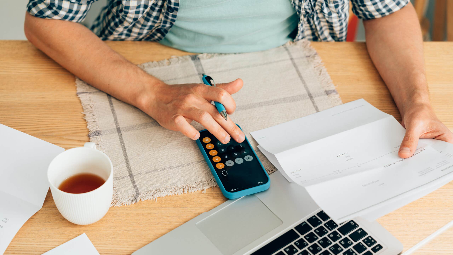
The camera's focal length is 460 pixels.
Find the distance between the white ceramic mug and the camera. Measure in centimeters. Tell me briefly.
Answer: Around 68.7 cm.
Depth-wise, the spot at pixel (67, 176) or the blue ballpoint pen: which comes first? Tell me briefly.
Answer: I'd say the spot at pixel (67, 176).
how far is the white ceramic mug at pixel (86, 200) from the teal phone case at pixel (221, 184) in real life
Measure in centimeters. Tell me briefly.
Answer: Just about 22.0 cm.
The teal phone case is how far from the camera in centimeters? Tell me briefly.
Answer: It's roughly 78.2 cm from the lens.
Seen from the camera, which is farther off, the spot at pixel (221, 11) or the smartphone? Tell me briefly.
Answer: That would be the spot at pixel (221, 11).
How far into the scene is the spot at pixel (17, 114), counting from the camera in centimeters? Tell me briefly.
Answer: About 88.6 cm.
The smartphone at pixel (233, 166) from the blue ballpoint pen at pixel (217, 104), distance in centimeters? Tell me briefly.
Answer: Roughly 12.4 cm in a straight line.
